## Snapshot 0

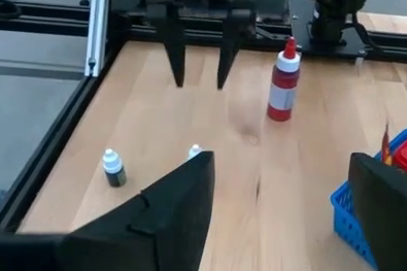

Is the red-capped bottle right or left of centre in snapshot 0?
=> right
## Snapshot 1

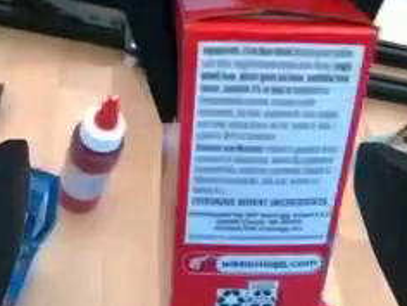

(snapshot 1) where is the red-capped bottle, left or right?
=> left
